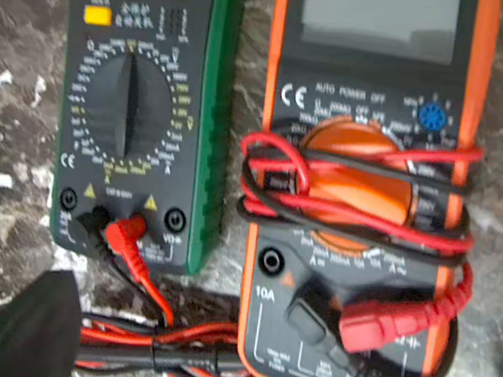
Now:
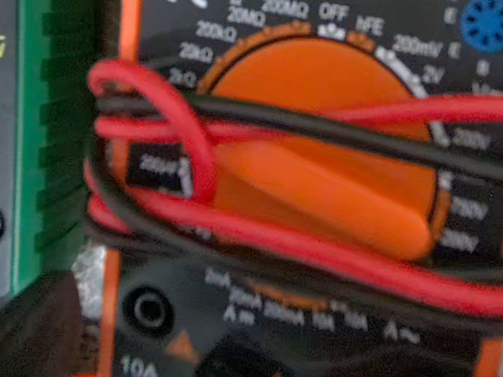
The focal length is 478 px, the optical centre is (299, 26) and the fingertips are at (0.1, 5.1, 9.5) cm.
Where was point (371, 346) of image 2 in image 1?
[383, 277]
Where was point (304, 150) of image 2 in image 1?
[350, 174]
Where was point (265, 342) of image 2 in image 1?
[330, 277]
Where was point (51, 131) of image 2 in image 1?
[212, 170]
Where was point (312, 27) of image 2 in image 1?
[352, 117]
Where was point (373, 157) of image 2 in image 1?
[382, 178]
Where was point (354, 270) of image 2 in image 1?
[377, 229]
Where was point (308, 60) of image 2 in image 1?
[350, 133]
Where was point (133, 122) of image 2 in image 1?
[268, 161]
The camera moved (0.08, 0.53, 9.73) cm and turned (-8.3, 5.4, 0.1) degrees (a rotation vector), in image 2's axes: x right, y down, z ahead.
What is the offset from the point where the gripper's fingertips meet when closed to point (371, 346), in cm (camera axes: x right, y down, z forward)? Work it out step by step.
In image 1: (383, 277)
Lens distortion: small
With the camera's turn undone = (383, 277) rotated by (8.3, -5.4, -0.1) degrees = (334, 192)
Parallax in y = 192 - 346 = -154 px
Pixels from centre = 192 - 26 = 166 px
Depth = (focal length * move down - pixels from centre * move ahead) / parallax = (478 * 0.53 - 166 * 9.73) / (-154) = (253.34 - 1615.18) / (-154) = -1361.84 / (-154) = 8.8 cm
Right of the camera: about 1.3 cm
Down from the camera: about 5.5 cm
From the fingertips = (right, down, depth) - fingertips = (1.3, 5.5, 8.8) - (0.1, 5.1, 9.5) = (1.2, 0.4, -0.7) cm
Between the fingers? yes
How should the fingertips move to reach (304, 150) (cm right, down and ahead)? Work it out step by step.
In image 1: (350, 174)
Lens distortion: small, but non-square pixels can throw off triangulation
Estimated depth: about 7.7 cm
Right of the camera = (x - centre x) * depth / focal length = (304 - 299) * 7.7 / 478 = 0.1 cm
Down from the camera = (y - centre y) * depth / focal length = (150 - 26) * 7.7 / 478 = 2.0 cm
From the fingertips = (right, down, depth) - fingertips = (0.1, 2.0, 7.7) - (0.1, 5.1, 9.5) = (0.0, -3.1, -1.8) cm
Between the fingers? no
